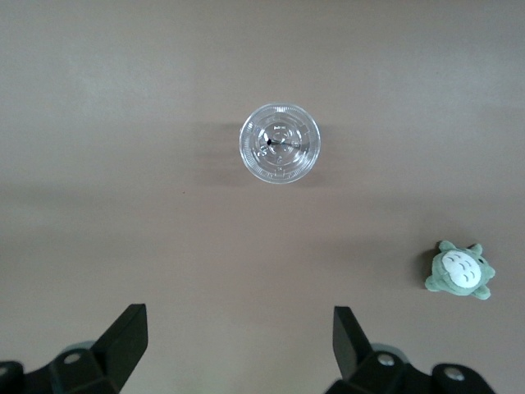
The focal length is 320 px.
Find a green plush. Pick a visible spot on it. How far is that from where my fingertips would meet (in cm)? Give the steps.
Where the fingertips would meet: pixel (243, 313), depth ~ 16.4 cm
Green plush: pixel (462, 272), depth ~ 51.1 cm
Ahead = object depth - fingertip depth = 51.1 - 16.4 = 34.7 cm
Right of the fingertips ~ 33.2 cm
Down from the fingertips ~ 6.1 cm
Distance = sqrt(ahead**2 + right**2 + down**2) = sqrt(34.7**2 + 33.2**2 + 6.1**2) = 48.4 cm
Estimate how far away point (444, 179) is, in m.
0.54
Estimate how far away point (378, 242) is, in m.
0.57
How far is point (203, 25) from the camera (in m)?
0.49
